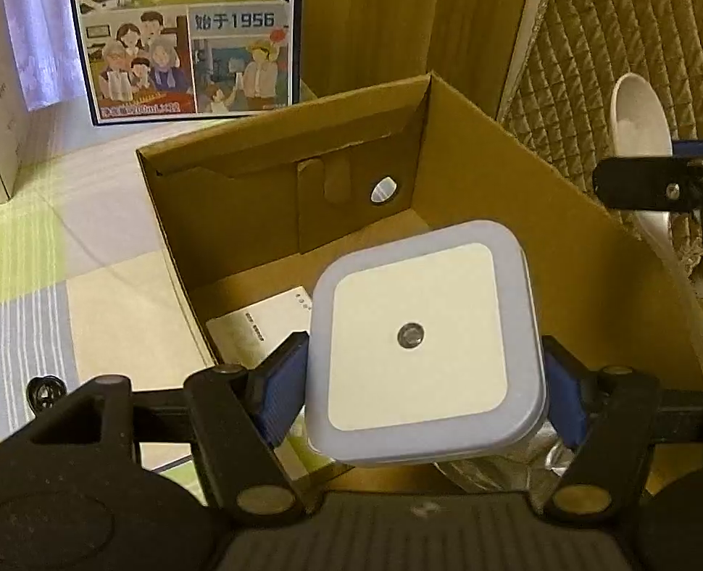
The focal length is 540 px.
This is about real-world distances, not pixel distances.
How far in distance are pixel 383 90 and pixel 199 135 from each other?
4.96 inches

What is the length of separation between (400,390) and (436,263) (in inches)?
1.35

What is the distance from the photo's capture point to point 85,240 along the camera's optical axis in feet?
1.354

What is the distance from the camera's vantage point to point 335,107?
0.330 m

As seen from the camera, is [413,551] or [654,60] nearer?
[413,551]

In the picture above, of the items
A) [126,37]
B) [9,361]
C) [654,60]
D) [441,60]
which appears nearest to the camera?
[9,361]

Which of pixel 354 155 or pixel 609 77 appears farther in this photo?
pixel 609 77

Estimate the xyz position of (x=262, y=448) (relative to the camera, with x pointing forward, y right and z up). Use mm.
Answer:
(79, -14, -25)

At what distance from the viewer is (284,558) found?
0.185ft

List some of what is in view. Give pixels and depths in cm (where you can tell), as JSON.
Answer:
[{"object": "open cardboard box", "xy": [472, 145], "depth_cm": 34.7}, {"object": "white carton", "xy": [261, 333], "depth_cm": 37.1}, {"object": "silver pouch", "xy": [508, 467]}, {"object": "black cable", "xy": [46, 391]}, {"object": "square white night light", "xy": [421, 348], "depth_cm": 12.6}]

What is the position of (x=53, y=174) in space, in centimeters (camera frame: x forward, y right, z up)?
(46.3, -29.4, 9.7)

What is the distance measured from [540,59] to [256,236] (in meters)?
0.590

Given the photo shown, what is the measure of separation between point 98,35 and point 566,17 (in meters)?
0.625

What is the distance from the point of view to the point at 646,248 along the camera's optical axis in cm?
24.5

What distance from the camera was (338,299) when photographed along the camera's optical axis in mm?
143

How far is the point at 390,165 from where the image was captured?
15.72 inches

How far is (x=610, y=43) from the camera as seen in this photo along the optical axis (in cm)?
62.7

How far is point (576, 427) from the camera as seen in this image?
0.331 feet
